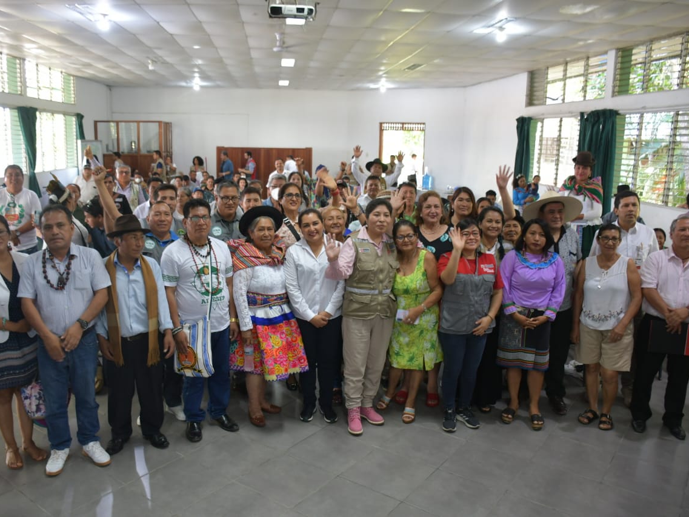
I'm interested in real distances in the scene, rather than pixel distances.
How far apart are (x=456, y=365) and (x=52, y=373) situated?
253cm

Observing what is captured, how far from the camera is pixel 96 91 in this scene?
1466cm

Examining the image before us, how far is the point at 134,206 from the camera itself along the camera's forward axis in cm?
662

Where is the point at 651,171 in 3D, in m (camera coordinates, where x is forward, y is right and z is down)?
(7.87, 4.63, -1.31)

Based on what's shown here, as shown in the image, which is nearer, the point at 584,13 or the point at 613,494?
the point at 613,494

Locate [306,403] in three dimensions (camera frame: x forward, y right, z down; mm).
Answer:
(3655, -275, 1043)

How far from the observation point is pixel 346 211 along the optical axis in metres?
4.23

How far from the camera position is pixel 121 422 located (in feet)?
10.4

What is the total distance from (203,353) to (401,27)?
19.4ft

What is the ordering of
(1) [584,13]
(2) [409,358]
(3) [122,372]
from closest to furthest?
(3) [122,372], (2) [409,358], (1) [584,13]

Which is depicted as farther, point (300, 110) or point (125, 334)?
point (300, 110)

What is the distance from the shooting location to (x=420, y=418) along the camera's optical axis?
3.74 m

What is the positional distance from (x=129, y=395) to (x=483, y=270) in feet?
7.93

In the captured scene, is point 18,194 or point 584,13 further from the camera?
point 584,13

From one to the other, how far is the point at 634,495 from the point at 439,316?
1503 millimetres

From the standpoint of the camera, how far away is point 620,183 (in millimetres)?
8550

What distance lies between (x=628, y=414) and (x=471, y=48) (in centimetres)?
674

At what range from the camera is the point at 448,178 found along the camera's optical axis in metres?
16.0

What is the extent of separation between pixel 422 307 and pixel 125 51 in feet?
28.0

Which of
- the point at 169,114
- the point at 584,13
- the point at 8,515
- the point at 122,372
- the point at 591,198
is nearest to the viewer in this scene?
the point at 8,515

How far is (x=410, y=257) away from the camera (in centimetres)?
352

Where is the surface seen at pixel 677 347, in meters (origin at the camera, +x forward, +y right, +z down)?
(3.53, 2.25, 0.60)

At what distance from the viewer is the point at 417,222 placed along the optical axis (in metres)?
4.07
